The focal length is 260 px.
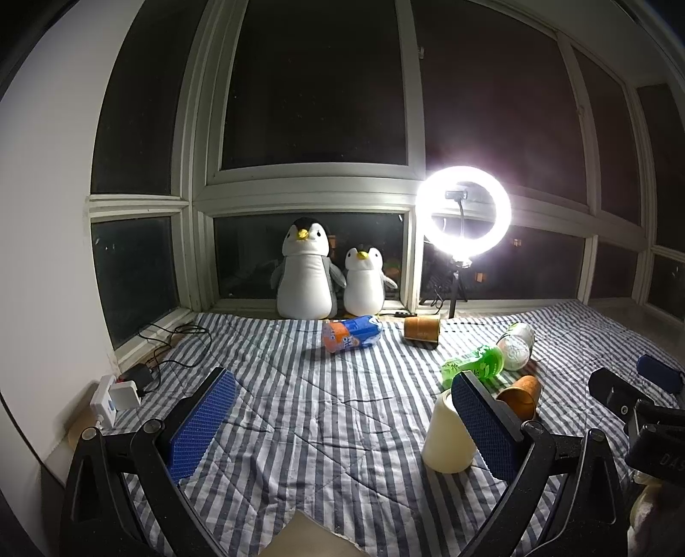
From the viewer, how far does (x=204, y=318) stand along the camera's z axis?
692 mm

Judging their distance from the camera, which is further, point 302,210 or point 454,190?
point 302,210

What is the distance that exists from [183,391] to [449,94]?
113.0 cm

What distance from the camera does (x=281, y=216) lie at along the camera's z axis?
819 mm

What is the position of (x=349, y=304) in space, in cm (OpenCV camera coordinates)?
(1.6, 3.7, 78.5)

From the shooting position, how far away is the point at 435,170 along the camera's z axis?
2.474ft

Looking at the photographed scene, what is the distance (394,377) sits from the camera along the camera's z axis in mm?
486

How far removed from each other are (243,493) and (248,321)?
1.698 feet

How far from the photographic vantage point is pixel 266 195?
0.742 m

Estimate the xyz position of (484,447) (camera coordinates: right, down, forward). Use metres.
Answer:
(0.051, 0.057, 0.074)

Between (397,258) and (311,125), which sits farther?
(397,258)

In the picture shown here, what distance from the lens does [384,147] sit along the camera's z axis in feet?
2.384

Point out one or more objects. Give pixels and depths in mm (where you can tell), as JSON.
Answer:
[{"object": "charger", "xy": [124, 393]}, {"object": "cup", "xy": [448, 433], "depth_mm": 255}]

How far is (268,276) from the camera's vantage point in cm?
88.1

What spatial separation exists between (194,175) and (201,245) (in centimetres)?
24.4

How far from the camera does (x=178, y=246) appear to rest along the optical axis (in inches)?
28.95

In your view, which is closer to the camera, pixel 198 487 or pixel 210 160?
pixel 198 487

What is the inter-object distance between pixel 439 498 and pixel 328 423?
198 millimetres
